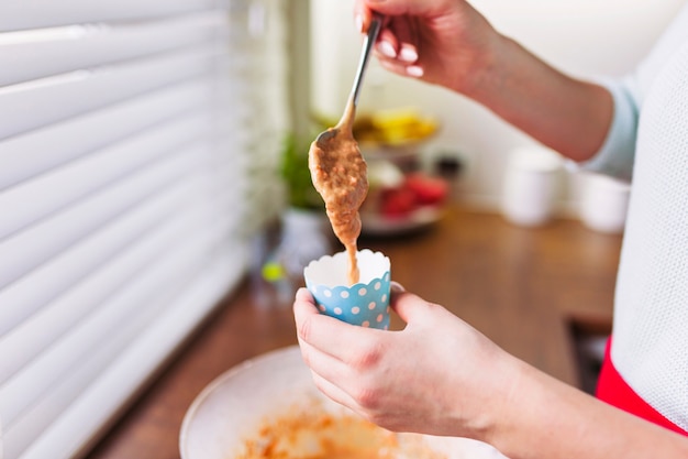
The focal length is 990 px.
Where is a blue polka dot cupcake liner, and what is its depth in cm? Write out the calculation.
Pixel: (352, 296)
Edges: (303, 270), (388, 303)
Apparent span = √((388 − 303)² + (303 − 270)²) = 91 px
Physical span ≈ 6.8 cm
Depth = focal length × physical span / apparent span = 990 × 6.8 / 91 = 74.0 cm
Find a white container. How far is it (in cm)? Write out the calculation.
Pixel: (531, 185)
Edges: (523, 225), (539, 146)
Apparent span = √((539 − 523)² + (225 − 146)²) = 81 px
Physical span ≈ 11.5 cm
Depth = focal length × physical span / apparent span = 990 × 11.5 / 81 = 140.6 cm
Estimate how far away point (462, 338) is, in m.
0.678
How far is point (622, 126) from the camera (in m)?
0.921
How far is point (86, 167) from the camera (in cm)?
86.6
